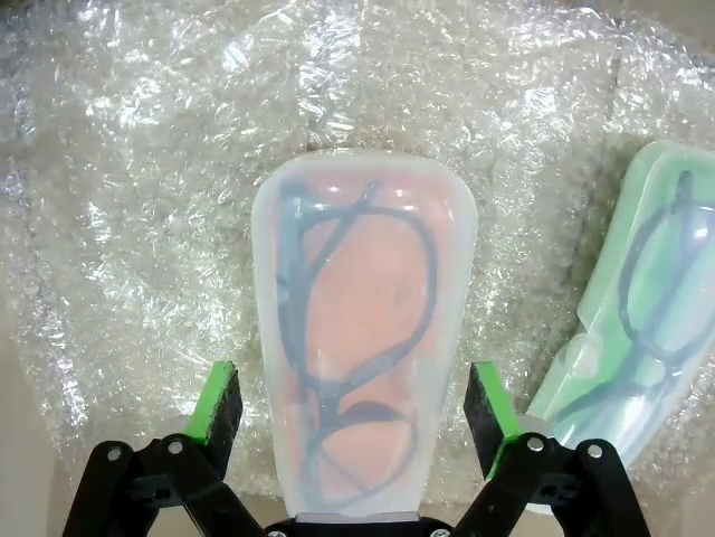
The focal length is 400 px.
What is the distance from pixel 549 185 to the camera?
11.9cm

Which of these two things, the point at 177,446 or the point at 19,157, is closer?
the point at 177,446

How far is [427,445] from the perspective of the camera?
0.14m

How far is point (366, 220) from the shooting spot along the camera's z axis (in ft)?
0.35

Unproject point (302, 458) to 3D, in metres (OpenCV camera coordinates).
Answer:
(-0.020, 0.066, 0.136)

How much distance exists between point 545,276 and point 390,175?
0.223 feet

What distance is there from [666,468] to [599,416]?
4.92 inches

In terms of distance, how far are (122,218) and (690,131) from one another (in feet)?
0.69

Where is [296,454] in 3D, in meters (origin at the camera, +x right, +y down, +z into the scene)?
(-0.022, 0.065, 0.136)

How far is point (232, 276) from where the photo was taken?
13.4 centimetres

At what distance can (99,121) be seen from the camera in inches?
4.35

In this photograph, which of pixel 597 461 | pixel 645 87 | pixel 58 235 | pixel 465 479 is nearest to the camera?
pixel 597 461

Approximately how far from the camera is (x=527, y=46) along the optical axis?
10.1 centimetres

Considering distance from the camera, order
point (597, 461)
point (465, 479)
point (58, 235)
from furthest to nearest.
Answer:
point (465, 479), point (58, 235), point (597, 461)

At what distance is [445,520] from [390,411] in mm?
109

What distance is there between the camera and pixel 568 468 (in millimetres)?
84

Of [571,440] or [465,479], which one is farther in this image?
[465,479]

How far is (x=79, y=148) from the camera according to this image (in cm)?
11.4

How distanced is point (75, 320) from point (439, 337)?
14.7 centimetres

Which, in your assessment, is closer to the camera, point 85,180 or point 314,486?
point 85,180

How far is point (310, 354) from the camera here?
121 mm

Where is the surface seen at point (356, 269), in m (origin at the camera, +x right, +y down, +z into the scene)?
(0.000, -0.002, 0.112)

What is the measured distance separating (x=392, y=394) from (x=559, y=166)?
0.09m
